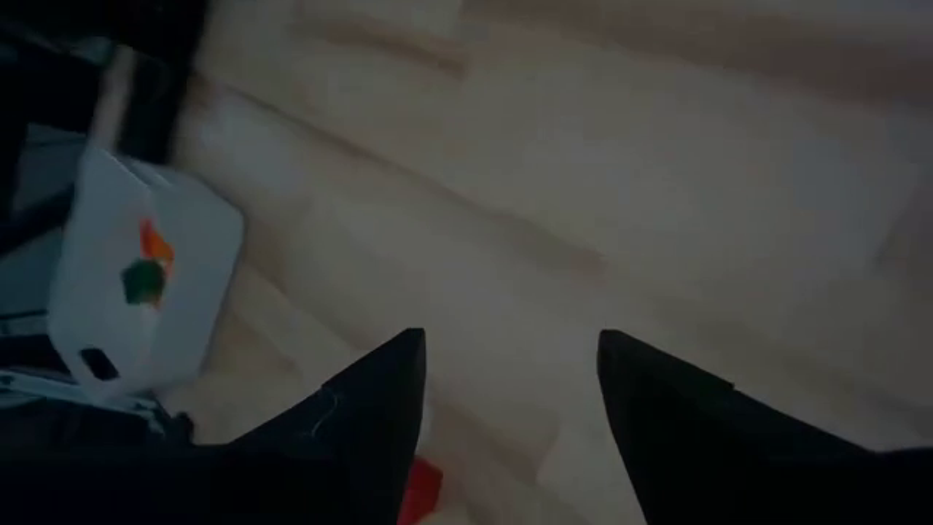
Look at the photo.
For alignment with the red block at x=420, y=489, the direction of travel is left.
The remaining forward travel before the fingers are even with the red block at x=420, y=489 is 142 mm.
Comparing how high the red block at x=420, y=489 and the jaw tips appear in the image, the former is lower.
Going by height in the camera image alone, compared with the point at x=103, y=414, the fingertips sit higher.
